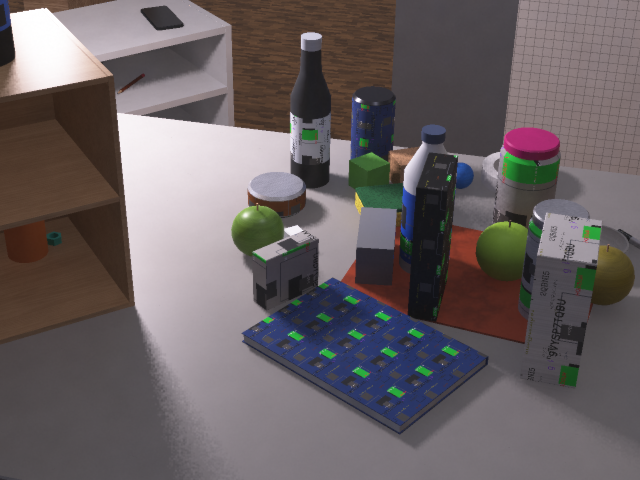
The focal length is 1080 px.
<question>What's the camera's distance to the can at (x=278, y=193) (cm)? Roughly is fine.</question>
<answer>155 centimetres.</answer>
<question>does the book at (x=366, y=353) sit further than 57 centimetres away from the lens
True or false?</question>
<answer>True.</answer>
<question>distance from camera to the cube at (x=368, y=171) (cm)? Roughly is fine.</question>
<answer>159 centimetres.</answer>
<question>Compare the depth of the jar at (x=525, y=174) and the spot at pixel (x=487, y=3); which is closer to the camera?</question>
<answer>The jar at (x=525, y=174).</answer>
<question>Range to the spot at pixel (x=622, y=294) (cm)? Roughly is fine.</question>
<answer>135 centimetres.</answer>
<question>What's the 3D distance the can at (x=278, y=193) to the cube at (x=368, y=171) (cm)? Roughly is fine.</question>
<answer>14 centimetres.</answer>
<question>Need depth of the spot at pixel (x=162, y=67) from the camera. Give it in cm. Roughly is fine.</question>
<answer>278 centimetres.</answer>
